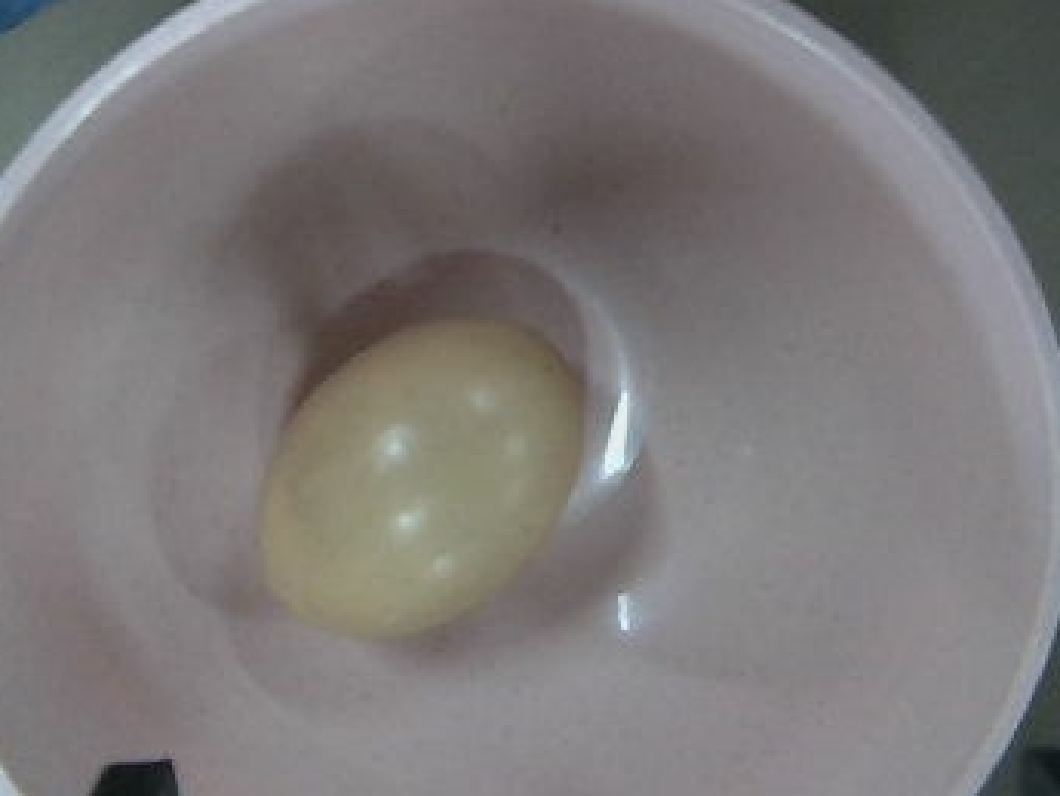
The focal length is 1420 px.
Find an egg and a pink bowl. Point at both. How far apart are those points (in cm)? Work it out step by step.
Egg: pixel (425, 465), depth ~ 21.2 cm
Pink bowl: pixel (637, 782), depth ~ 22.3 cm
Gap in the image plane ~ 6.1 cm
Depth gap = 22.3 - 21.2 = 1.1 cm
Distance = sqrt(gap in the image plane**2 + depth gap**2) = sqrt(6.1**2 + 1.1**2) = 6.2 cm
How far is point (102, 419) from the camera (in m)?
0.220
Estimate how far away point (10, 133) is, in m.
0.235
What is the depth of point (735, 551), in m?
0.234
